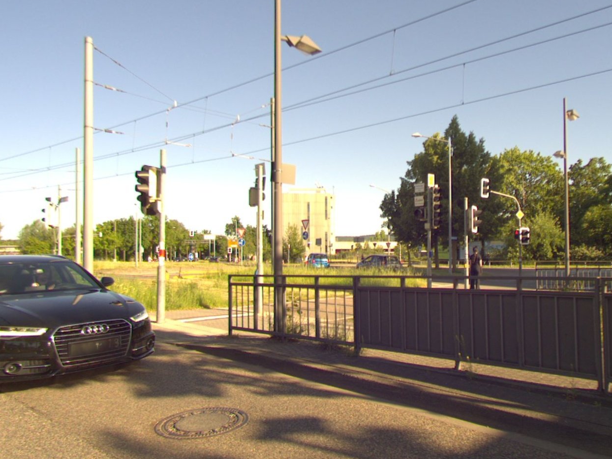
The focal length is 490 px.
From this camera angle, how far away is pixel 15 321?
20.1ft

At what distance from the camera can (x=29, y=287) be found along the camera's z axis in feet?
24.7

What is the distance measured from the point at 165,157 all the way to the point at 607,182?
65193 millimetres

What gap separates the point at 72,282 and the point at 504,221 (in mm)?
34380

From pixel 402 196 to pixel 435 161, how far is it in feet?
32.7

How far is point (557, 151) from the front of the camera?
50.2ft

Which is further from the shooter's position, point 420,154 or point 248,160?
point 420,154

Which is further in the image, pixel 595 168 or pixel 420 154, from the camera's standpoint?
pixel 595 168

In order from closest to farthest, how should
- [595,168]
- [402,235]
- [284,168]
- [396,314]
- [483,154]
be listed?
[284,168] → [396,314] → [483,154] → [402,235] → [595,168]

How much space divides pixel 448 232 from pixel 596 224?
3031cm

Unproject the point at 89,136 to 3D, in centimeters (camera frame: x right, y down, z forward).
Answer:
(-752, -315, 1834)

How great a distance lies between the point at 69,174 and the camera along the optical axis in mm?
37722

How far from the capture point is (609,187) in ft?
200

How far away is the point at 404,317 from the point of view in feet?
33.2

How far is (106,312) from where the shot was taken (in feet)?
22.7

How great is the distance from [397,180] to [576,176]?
35.5 metres

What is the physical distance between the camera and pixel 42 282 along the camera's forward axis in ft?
28.7

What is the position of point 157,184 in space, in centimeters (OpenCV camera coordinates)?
(-300, -89, 1050)

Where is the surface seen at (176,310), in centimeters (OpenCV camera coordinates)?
(-319, 196, 1267)

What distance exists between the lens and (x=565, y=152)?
51.5ft

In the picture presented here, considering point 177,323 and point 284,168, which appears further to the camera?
point 177,323

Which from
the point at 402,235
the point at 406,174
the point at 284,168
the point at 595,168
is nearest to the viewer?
the point at 284,168

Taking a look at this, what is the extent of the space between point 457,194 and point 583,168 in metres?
39.7
